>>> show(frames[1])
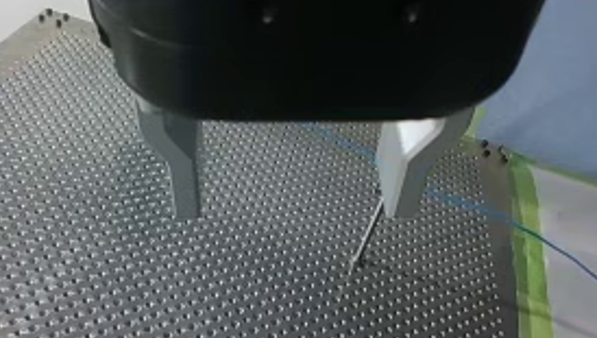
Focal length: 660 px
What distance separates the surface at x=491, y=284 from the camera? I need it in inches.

33.4 in

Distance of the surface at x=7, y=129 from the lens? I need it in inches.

32.7 in

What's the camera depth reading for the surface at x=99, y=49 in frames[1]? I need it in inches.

42.0 in

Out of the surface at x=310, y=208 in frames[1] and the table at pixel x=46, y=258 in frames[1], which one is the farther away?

the surface at x=310, y=208 in frames[1]

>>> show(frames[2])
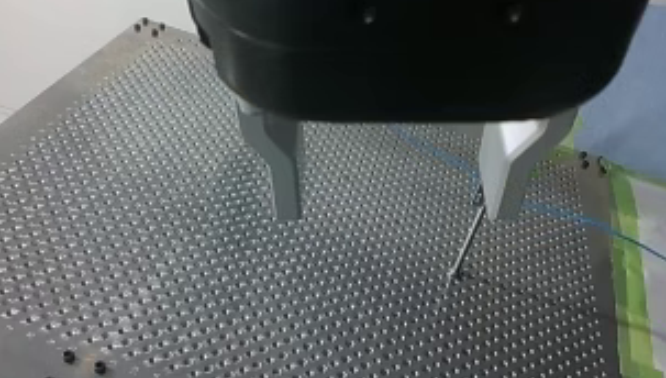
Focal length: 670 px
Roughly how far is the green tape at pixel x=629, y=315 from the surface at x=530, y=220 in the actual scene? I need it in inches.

7.1 in

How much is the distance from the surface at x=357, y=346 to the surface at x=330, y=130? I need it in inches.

16.0 in

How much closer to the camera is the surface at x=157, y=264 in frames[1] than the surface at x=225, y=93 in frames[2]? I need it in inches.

12.0 in

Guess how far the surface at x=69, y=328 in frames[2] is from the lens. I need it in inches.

24.6 in

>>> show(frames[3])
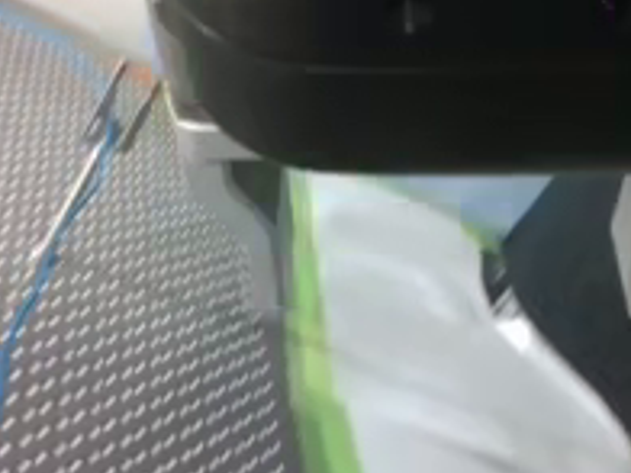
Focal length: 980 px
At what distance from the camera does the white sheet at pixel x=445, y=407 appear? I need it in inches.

33.4 in

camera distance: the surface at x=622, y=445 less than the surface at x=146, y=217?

no

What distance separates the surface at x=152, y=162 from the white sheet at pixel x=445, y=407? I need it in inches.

13.5 in

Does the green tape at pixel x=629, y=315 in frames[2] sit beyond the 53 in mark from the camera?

no

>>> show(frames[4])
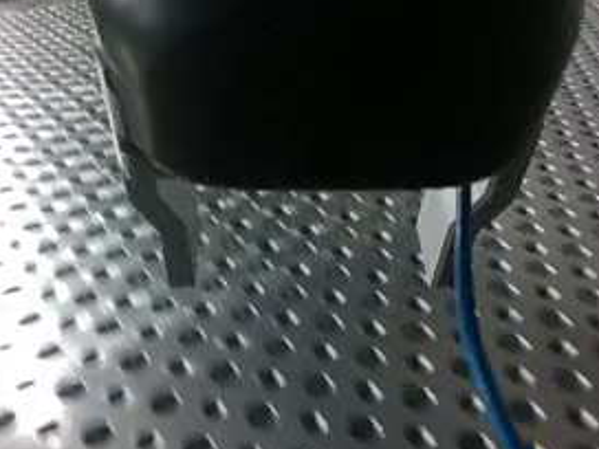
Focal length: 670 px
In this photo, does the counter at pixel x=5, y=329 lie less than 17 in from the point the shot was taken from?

yes

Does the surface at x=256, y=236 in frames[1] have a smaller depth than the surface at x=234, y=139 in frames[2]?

yes

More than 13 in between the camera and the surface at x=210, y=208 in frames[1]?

yes

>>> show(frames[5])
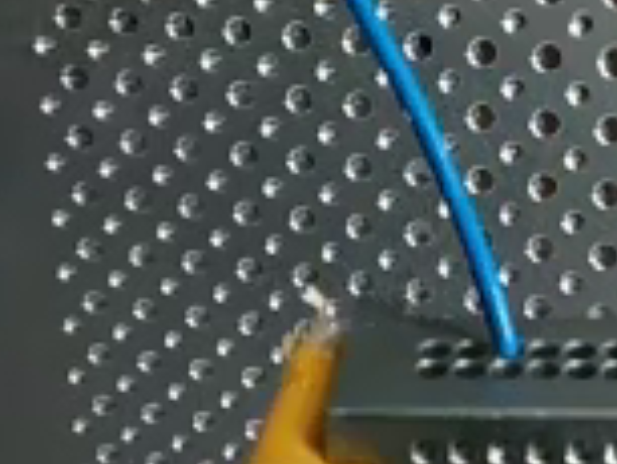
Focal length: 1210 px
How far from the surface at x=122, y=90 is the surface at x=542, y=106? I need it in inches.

5.5 in

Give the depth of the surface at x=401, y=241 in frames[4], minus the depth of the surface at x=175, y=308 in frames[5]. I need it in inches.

-6.1 in

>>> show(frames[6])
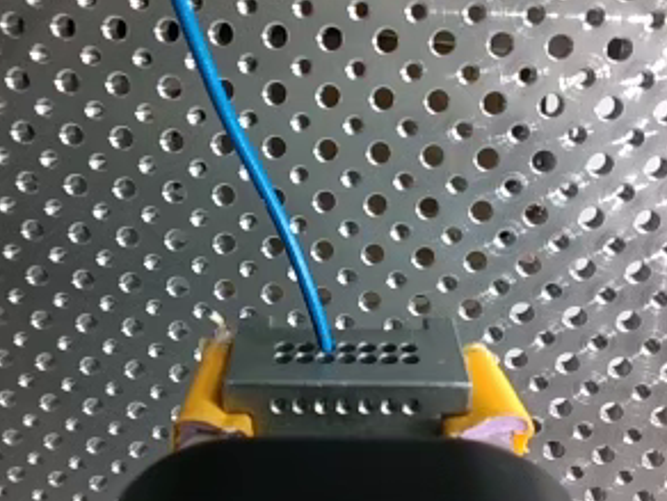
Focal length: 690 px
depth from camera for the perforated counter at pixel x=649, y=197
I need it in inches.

9.5 in

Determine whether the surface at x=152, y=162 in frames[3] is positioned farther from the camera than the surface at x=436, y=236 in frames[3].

no

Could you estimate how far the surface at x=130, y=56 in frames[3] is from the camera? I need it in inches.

41.4 in

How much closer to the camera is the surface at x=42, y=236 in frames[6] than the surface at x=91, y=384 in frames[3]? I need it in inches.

14.1 in

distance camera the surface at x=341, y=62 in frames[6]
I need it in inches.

9.6 in

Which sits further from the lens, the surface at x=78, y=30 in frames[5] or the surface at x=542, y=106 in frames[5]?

the surface at x=78, y=30 in frames[5]

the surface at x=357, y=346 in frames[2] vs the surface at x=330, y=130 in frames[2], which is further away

the surface at x=330, y=130 in frames[2]

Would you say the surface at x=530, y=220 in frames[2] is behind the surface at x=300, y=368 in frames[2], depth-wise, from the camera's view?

yes

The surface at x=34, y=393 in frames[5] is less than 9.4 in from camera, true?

no

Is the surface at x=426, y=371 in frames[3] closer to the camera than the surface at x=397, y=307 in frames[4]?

no

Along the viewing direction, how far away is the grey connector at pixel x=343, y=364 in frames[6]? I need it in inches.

4.3 in

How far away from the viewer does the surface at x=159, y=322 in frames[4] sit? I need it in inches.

8.6 in

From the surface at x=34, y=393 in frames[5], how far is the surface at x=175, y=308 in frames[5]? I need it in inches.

2.8 in

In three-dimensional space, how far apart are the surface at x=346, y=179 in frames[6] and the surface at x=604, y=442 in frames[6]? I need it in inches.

5.8 in

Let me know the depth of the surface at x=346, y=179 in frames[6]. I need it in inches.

10.2 in

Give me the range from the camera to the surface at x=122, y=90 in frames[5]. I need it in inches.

15.9 in

